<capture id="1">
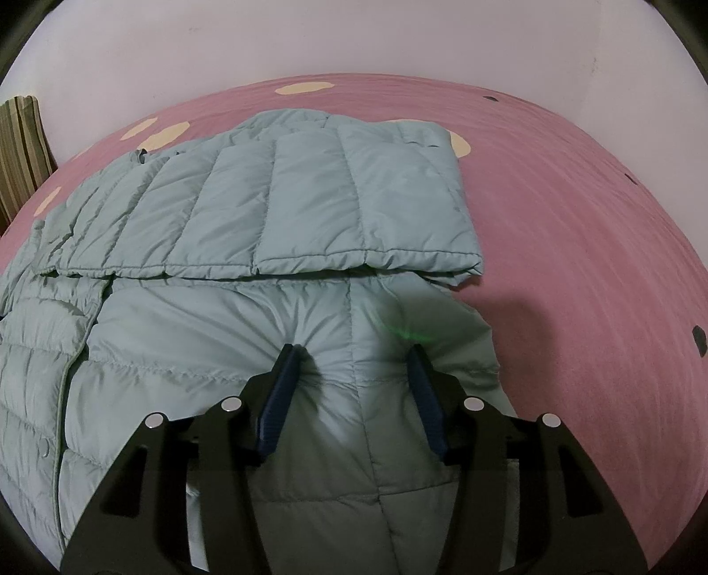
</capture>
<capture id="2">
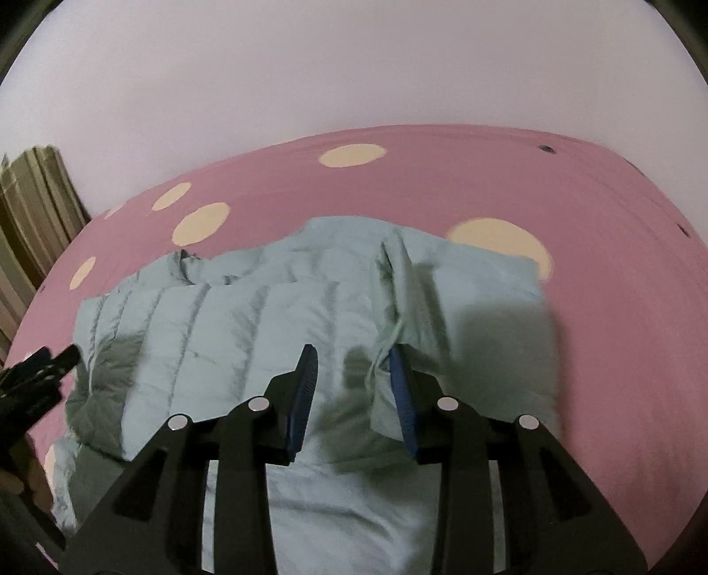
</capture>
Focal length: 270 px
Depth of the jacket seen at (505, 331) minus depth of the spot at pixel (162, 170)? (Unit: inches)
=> -17.2 in
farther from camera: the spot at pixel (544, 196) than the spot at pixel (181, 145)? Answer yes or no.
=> No
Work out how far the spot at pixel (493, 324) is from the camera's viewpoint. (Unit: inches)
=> 6.3 in
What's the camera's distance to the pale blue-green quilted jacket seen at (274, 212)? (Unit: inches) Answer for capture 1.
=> 5.7 in
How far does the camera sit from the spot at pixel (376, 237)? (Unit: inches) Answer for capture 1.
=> 5.1 in
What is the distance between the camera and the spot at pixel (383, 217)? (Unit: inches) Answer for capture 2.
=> 11.7 in
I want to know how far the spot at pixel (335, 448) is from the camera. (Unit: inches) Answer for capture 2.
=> 5.2 in
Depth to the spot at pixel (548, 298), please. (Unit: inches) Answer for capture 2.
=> 7.6 in
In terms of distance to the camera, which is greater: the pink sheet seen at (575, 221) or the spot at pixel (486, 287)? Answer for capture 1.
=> The pink sheet seen at (575, 221)
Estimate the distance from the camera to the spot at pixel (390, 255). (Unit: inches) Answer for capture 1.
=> 4.8 in
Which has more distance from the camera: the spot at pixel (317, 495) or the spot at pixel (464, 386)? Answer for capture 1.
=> The spot at pixel (464, 386)
